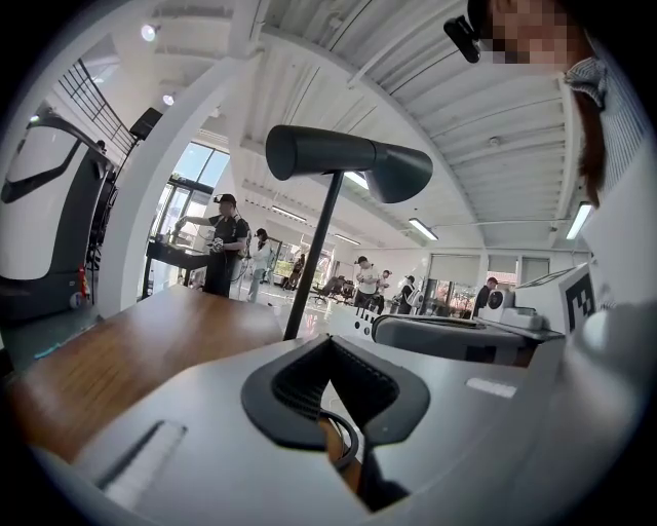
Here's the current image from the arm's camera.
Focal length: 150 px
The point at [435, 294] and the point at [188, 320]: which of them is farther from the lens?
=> The point at [435, 294].
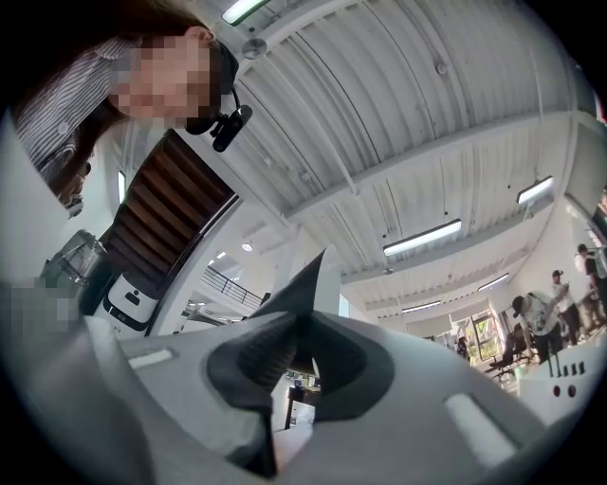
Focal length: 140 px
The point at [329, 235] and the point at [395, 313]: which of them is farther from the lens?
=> The point at [395, 313].
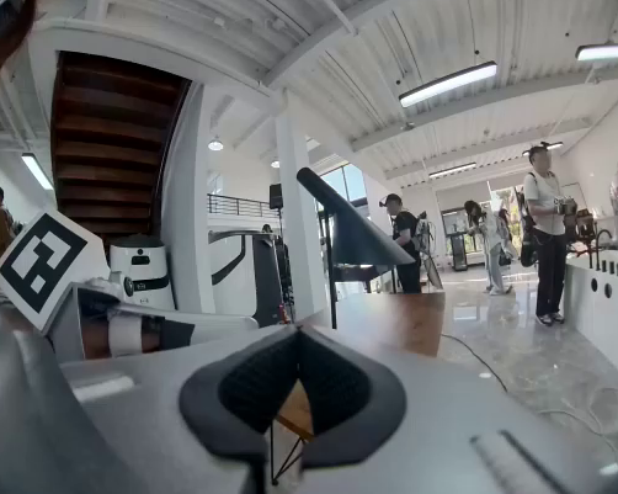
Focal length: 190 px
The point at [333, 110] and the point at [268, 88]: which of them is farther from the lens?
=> The point at [333, 110].
